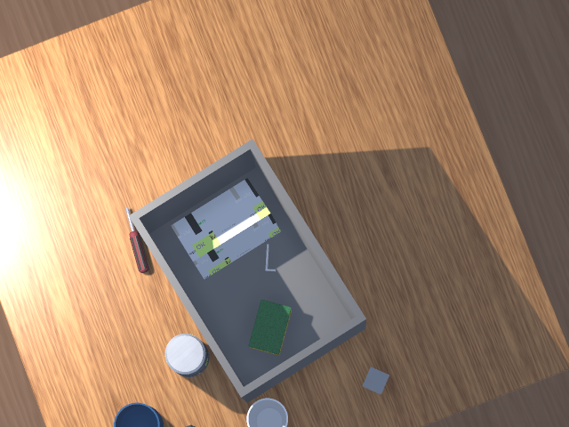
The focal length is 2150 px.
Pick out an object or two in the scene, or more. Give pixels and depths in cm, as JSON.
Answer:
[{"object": "screwdriver", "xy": [138, 247], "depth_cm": 401.6}, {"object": "sponge", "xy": [269, 327], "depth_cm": 396.9}]

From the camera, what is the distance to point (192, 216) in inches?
156.52

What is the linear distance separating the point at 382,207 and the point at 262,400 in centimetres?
43.6

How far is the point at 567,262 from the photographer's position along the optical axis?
15.812ft

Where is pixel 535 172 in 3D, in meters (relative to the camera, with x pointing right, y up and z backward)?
(0.566, 0.093, -4.849)

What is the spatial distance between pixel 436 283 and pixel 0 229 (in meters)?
0.825

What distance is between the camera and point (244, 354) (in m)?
4.000

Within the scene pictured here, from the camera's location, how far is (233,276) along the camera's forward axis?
4020 millimetres

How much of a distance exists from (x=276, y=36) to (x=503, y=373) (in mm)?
766

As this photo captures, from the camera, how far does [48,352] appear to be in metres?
4.015

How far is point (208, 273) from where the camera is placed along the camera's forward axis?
3.965 m

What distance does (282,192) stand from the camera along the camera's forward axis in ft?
12.526

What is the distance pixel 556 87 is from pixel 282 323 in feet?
3.936

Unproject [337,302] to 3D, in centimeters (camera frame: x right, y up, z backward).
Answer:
(9.9, -16.5, -400.7)

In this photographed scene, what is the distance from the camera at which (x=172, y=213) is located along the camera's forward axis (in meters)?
3.986
